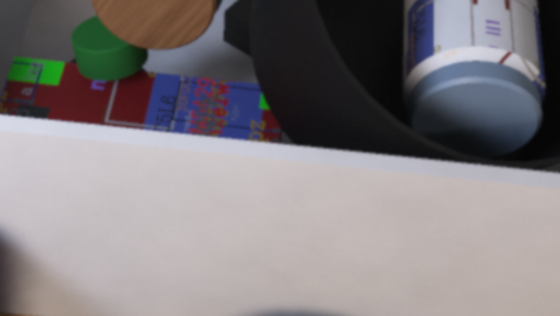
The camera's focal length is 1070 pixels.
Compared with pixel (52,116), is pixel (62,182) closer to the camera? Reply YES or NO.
YES
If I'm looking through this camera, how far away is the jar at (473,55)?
Approximately 550mm
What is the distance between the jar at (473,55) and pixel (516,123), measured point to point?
Approximately 45mm
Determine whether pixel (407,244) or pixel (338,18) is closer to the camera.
Pixel (407,244)
